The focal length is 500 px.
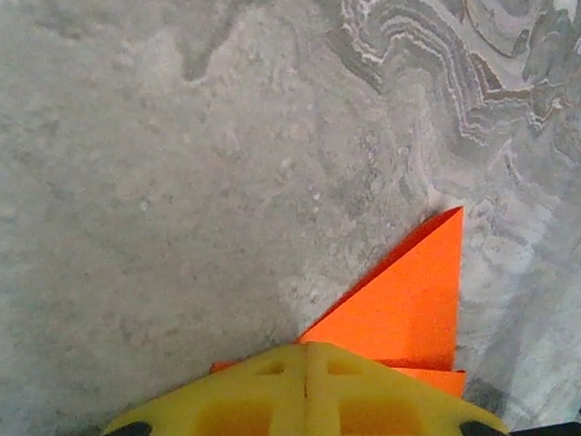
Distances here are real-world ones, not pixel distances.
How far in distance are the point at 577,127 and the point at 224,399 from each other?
18.0 centimetres

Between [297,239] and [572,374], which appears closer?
[297,239]

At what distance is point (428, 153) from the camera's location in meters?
0.11

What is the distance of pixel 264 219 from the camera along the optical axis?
0.256 feet

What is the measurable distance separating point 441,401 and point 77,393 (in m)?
0.05

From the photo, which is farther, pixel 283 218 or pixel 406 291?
pixel 406 291

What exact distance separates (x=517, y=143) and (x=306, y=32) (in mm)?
100

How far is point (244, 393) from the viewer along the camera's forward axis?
74mm

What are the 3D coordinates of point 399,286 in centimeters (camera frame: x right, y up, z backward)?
(2.4, -1.5, -11.2)

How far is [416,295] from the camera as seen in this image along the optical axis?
0.12 metres

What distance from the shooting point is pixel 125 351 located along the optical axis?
6.7 cm

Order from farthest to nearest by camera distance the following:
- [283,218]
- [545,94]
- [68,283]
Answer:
[545,94]
[283,218]
[68,283]

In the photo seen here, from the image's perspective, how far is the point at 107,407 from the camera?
6.7cm

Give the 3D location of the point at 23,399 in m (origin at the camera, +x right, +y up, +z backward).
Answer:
(-0.031, -0.021, -0.058)

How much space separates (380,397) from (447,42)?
0.07 metres

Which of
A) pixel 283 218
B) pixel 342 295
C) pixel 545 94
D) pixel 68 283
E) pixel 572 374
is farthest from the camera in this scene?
pixel 572 374

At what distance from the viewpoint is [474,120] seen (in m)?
0.12

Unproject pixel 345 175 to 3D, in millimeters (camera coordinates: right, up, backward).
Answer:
(10, 8, -89)

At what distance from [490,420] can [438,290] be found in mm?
62

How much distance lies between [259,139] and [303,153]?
10 millimetres

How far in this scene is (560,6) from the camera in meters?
0.14

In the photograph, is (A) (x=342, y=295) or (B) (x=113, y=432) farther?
(A) (x=342, y=295)

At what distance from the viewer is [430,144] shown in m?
0.11
